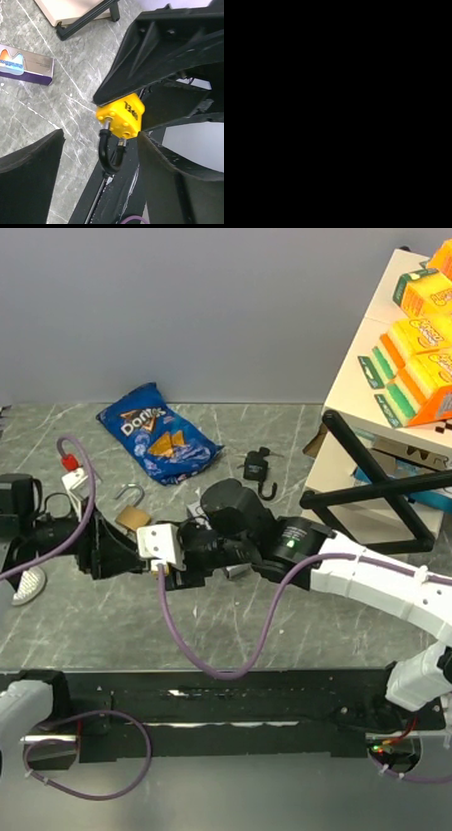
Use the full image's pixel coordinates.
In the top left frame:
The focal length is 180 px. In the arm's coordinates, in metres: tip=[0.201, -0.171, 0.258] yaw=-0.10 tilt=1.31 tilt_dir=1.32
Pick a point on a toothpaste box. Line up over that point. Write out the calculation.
Toothpaste box: at (5, 58)
Going straight down, the gripper lands at: (99, 135)
Gap right in the picture ≈ -0.101 m
Gap up in the picture ≈ 0.183 m
Picture right, in the arm's axes = (cos(yaw), sin(yaw)) = (cos(-0.10), sin(-0.10)) = (0.995, -0.100)
Picture up, in the arm's axes = (-sin(yaw), cos(yaw)) = (0.100, 0.995)
Move = gap right × picture right + gap up × picture up = -0.101 × (0.995, -0.100) + 0.183 × (0.100, 0.995) = (-0.082, 0.192) m
Target = tip + move = (0.201, -0.171) + (-0.082, 0.192) = (0.119, 0.021) m
Length of the move = √((-0.082)² + 0.192²) = 0.209 m
Lined up already (within 0.02 m)? 0.209 ≥ 0.02, so no
